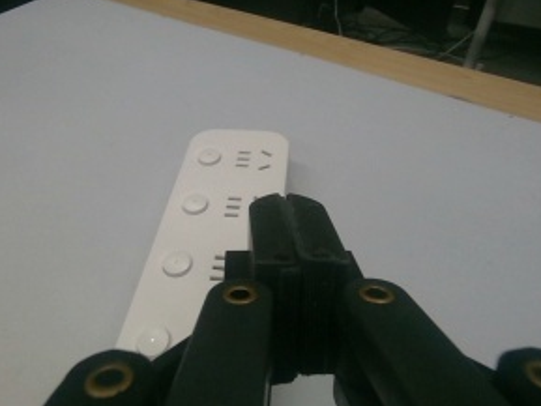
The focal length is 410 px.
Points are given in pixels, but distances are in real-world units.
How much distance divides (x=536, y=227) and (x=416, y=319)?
25.2cm

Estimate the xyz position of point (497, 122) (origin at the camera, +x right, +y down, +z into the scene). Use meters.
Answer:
(0.188, -0.067, 0.352)

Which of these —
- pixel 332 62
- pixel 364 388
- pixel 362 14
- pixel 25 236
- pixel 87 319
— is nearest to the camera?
pixel 364 388

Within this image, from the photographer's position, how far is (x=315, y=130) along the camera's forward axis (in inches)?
13.47

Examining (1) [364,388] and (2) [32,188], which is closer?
(1) [364,388]

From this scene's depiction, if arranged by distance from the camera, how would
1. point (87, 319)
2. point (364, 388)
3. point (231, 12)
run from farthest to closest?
point (231, 12) → point (87, 319) → point (364, 388)

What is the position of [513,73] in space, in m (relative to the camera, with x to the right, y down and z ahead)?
(0.932, -0.498, 1.632)

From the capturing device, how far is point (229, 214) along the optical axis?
0.770 ft

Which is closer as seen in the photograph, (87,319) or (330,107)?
(87,319)

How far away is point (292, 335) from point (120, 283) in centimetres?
18.6

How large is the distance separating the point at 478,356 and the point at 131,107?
32.3 centimetres

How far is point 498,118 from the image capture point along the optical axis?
0.35 meters

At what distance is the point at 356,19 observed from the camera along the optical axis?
213.9cm

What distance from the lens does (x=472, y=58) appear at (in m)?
1.64

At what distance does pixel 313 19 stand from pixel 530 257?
1.94m

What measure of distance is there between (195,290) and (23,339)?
0.10 metres

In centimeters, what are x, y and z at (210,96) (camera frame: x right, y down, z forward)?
(-5.7, -10.0, 37.8)

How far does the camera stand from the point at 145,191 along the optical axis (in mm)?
291

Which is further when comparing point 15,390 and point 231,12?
point 231,12

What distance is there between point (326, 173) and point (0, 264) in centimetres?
22.8

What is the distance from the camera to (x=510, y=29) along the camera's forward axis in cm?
165.9

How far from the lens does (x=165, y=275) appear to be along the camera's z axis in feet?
0.67

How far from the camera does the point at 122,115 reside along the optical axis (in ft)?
1.17
